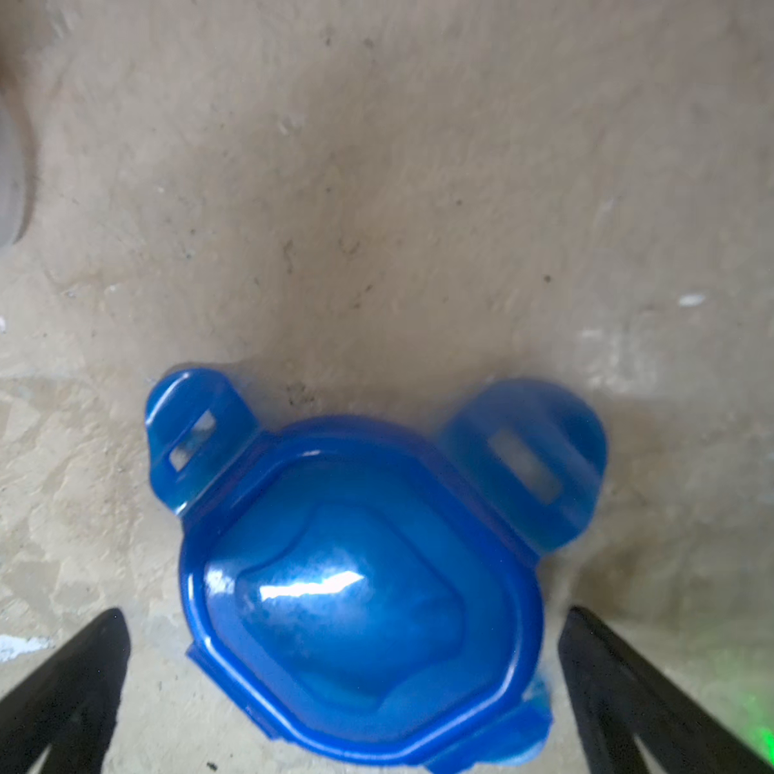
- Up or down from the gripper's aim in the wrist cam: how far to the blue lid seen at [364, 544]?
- up: 0.013m
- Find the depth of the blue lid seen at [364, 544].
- 0.099m
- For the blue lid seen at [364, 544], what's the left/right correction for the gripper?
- right: 0.005m
